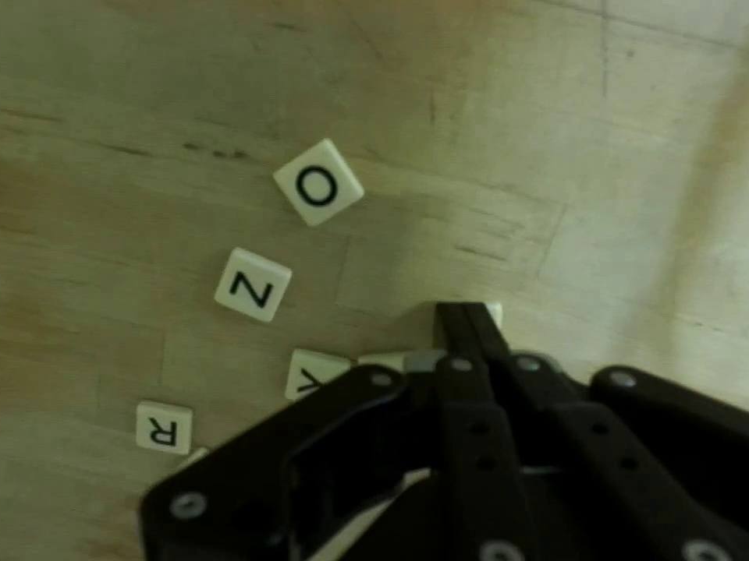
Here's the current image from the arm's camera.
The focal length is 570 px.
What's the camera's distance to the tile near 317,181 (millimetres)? 156
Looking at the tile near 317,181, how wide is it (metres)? 0.02
